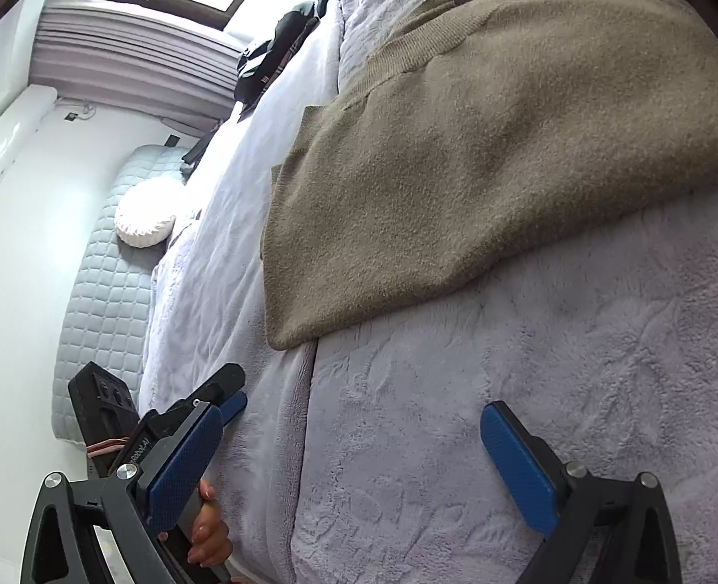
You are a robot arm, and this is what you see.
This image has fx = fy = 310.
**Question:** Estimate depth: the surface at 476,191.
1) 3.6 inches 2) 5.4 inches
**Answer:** 2)

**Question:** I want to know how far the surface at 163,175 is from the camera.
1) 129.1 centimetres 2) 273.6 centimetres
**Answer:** 1)

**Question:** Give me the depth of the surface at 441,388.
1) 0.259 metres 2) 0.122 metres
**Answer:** 2)

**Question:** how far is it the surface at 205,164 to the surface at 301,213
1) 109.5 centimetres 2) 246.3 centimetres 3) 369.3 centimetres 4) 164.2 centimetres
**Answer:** 1)

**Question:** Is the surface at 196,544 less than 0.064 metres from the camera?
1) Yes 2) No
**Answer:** 2)

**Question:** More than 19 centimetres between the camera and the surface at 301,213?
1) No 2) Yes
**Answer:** 2)

